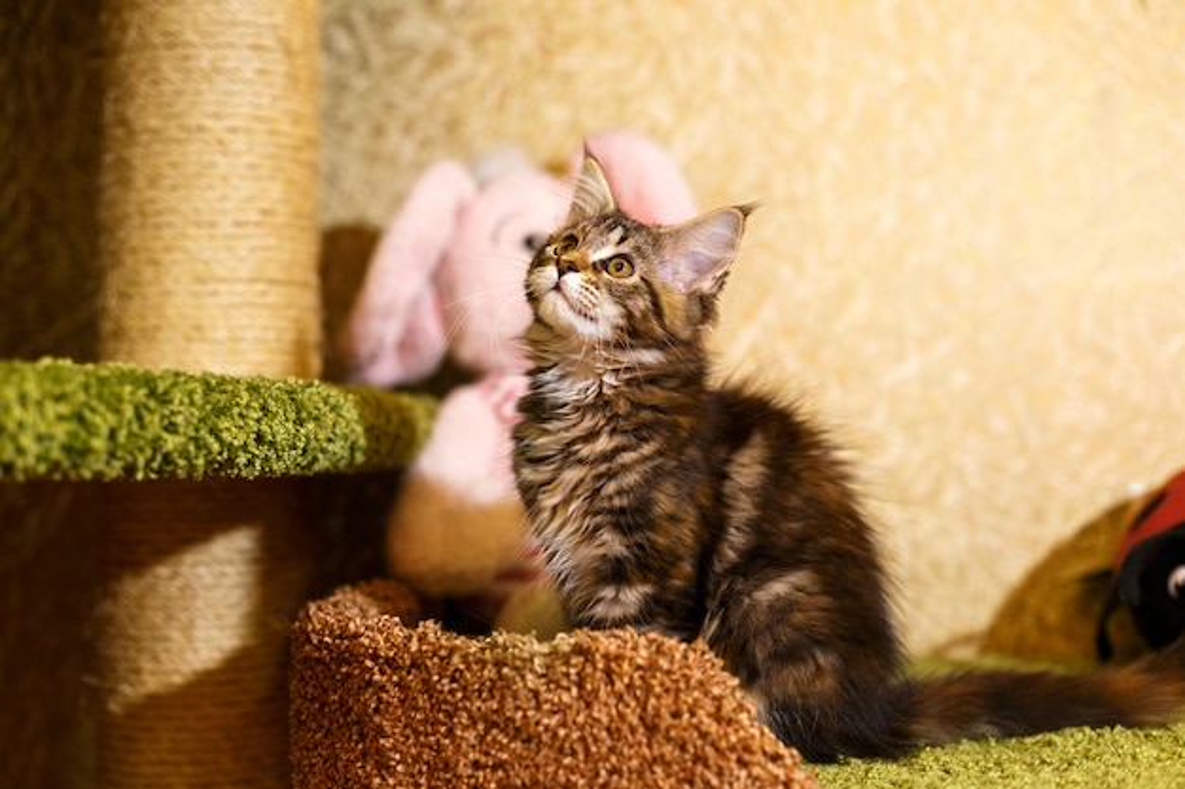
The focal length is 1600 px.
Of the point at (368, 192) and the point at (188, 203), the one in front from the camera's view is the point at (188, 203).
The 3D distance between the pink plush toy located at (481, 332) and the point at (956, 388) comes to 30.8 cm.
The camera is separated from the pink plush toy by 100.3 cm.
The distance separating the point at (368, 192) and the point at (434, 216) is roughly 13.1 cm.
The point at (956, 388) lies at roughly 102.9 cm from the camera.
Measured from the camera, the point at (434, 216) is 97.9 cm away.
